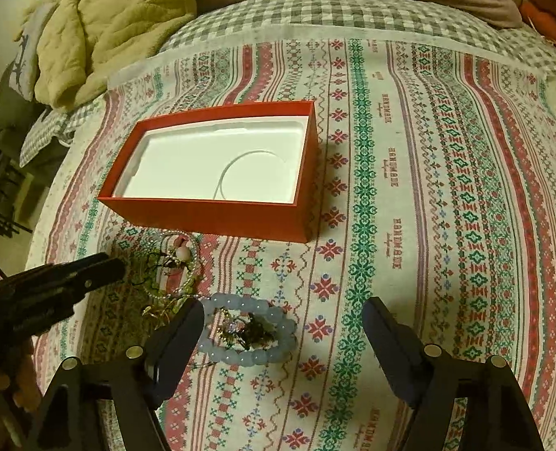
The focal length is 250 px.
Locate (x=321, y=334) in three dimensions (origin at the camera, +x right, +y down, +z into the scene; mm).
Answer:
(29, 73, 155)

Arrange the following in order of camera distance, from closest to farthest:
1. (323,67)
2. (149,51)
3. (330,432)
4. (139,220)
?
(330,432) < (139,220) < (323,67) < (149,51)

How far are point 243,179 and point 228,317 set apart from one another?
0.102m

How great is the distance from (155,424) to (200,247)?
16.4 cm

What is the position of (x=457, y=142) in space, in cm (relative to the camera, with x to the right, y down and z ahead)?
(16.9, -8.1, 18.3)

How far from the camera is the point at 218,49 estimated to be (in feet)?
0.974

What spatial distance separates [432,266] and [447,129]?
0.465 feet

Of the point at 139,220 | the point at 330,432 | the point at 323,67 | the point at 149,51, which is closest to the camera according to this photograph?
the point at 330,432

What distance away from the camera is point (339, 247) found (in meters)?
0.174

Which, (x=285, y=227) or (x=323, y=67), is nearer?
(x=285, y=227)

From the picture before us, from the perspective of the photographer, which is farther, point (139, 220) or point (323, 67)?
point (323, 67)

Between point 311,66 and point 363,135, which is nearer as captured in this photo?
point 363,135

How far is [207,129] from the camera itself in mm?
203

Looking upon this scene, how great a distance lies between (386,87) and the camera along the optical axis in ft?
0.729

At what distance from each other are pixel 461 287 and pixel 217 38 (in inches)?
16.87

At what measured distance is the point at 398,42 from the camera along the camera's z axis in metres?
0.230

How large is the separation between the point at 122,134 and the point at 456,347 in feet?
1.483

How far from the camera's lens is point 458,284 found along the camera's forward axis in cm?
14.0

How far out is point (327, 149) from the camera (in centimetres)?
21.7

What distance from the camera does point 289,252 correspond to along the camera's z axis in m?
0.183

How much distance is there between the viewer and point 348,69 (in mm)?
267

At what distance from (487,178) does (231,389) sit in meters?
0.274

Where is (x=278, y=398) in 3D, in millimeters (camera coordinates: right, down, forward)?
(-1, 117, 141)
